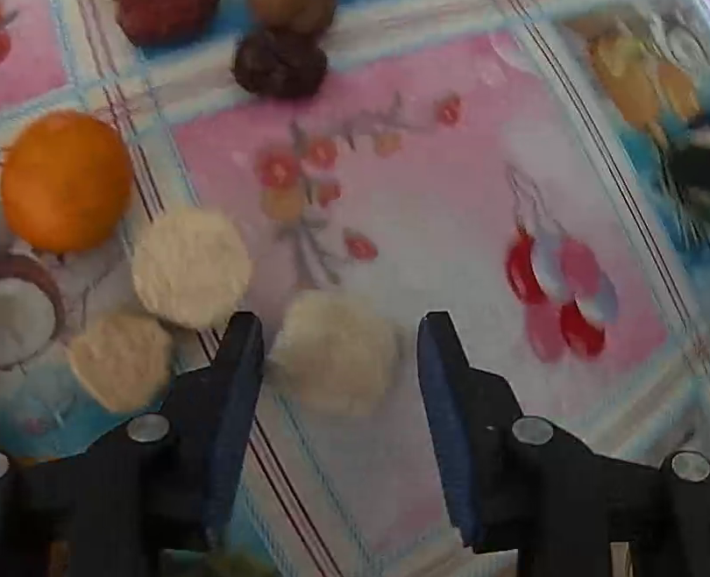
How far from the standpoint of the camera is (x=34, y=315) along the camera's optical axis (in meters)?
0.12

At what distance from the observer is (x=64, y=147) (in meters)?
0.10

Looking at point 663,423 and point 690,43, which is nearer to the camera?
point 663,423

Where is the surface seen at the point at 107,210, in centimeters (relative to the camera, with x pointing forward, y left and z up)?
(10.6, 5.3, 1.5)

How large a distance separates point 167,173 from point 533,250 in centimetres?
10.6

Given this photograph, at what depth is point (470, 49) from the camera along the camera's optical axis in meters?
0.16

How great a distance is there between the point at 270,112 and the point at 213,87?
17mm

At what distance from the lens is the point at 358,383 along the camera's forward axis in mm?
127

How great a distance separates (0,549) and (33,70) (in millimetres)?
124

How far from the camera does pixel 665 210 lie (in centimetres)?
17.5

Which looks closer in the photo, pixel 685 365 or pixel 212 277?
pixel 212 277

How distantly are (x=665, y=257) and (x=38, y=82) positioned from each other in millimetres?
210

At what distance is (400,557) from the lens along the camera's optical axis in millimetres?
129

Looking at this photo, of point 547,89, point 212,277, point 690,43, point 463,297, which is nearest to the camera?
point 212,277

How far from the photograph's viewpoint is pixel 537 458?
0.08 m

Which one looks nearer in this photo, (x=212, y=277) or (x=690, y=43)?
(x=212, y=277)

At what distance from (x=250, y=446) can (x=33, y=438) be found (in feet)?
0.17

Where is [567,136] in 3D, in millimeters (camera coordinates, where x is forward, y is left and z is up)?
(167, -72, 49)

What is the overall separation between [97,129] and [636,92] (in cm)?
19.1

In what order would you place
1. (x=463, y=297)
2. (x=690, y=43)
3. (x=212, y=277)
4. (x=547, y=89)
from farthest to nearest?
1. (x=690, y=43)
2. (x=547, y=89)
3. (x=463, y=297)
4. (x=212, y=277)

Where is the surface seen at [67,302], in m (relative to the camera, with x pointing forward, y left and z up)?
(0.117, 0.069, -0.006)

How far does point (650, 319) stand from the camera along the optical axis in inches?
6.43

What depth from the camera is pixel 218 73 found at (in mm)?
137
